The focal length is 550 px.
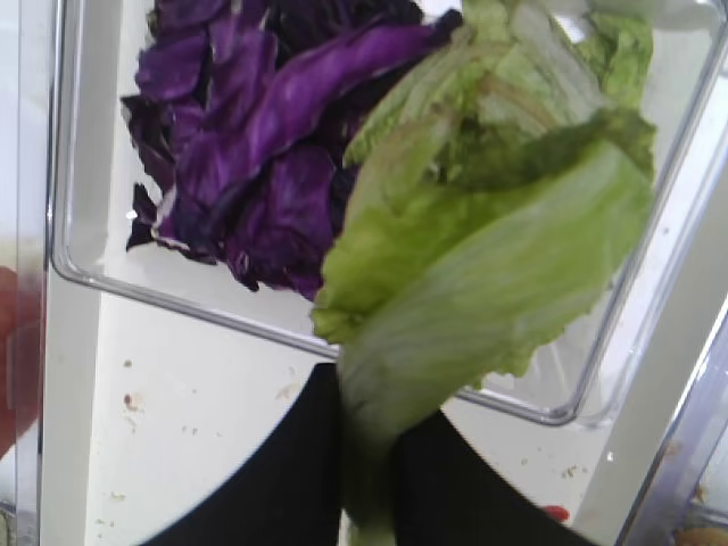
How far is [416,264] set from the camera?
0.310ft

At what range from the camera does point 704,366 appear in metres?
0.21

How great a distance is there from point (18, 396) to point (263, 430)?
0.363ft

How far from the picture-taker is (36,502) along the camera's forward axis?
0.27m

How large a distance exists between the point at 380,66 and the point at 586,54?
0.217 ft

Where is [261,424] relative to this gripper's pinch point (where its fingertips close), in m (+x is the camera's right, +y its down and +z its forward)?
(-0.050, 0.047, 0.143)

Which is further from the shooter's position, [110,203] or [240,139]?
[110,203]

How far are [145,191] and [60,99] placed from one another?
4.6cm

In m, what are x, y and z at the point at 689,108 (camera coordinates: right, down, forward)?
(0.110, -0.050, 0.191)

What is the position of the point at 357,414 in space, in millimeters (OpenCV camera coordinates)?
(-2, 28, 97)

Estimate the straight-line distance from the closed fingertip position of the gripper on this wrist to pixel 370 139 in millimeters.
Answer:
107

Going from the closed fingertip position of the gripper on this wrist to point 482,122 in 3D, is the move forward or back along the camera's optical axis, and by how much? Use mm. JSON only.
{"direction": "forward", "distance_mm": 62}

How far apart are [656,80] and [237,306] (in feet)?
0.61

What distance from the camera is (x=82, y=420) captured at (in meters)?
0.28

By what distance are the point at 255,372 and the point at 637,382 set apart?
0.531 ft

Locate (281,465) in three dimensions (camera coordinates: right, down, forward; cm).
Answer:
(-1.2, 3.0, 7.9)

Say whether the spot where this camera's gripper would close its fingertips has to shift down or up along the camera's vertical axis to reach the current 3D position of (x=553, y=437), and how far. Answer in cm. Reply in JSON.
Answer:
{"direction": "down", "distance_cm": 4.3}

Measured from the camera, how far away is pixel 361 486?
0.326 ft

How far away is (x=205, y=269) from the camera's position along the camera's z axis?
0.25 meters

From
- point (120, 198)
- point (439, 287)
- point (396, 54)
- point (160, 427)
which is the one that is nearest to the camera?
point (439, 287)

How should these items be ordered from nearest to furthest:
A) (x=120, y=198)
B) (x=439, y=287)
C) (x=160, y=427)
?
1. (x=439, y=287)
2. (x=120, y=198)
3. (x=160, y=427)

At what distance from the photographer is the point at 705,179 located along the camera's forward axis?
19.6 centimetres

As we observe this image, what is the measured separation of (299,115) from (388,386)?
0.12m

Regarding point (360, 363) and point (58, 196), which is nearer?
point (360, 363)

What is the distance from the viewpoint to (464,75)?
0.600 ft

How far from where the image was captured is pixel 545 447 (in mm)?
236
